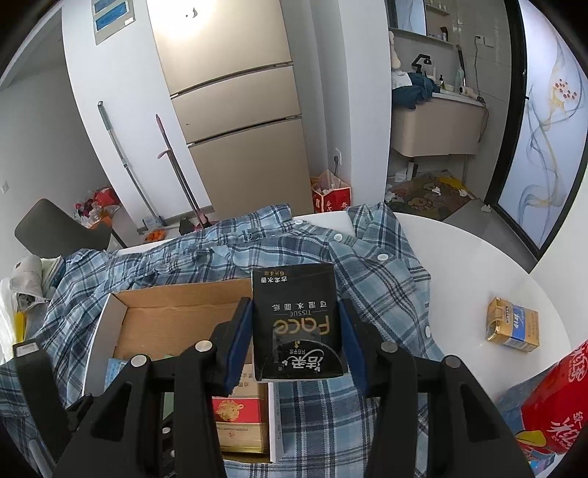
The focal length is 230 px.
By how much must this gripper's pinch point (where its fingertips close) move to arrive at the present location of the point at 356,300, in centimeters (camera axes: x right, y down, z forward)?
(5.8, 1.5, 7.3)

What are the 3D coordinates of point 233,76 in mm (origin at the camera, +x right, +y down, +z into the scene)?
(-235, -668, 689)

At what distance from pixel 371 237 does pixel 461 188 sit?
1906 millimetres

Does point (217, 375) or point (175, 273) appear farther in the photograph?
point (175, 273)

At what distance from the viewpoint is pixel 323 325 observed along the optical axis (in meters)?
0.11

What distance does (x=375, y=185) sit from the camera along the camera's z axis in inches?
50.50

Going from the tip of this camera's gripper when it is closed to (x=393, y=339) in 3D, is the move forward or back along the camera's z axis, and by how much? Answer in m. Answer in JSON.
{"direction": "forward", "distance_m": 0.037}

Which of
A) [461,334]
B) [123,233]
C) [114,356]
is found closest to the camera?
[461,334]

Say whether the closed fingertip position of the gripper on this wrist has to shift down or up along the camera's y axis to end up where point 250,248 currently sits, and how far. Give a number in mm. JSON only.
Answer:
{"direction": "up", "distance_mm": 33}

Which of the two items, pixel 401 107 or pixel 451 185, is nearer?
pixel 401 107

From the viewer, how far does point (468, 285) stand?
227mm

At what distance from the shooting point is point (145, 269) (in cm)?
30.6

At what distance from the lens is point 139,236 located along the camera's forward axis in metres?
1.67

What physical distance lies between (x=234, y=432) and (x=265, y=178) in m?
1.04

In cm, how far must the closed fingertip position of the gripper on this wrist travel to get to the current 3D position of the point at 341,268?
11.1

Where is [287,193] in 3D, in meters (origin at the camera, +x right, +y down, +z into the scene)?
(-0.031, -0.263, 1.136)

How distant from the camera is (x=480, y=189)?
1.38 metres

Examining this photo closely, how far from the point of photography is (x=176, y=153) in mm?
1305

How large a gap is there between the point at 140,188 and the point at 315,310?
5.977 feet

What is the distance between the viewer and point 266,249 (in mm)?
302

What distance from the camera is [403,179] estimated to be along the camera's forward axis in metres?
1.67

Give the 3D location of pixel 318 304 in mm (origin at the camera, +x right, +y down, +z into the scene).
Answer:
(13, 31, 115)

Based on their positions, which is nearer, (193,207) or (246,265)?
(246,265)

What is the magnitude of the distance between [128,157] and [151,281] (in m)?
1.50

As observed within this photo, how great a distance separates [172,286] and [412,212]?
1.53 metres

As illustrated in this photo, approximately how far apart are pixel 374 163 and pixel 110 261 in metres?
1.27

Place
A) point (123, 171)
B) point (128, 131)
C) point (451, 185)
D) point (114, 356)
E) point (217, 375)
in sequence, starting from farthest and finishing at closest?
point (451, 185) > point (123, 171) > point (128, 131) > point (114, 356) > point (217, 375)
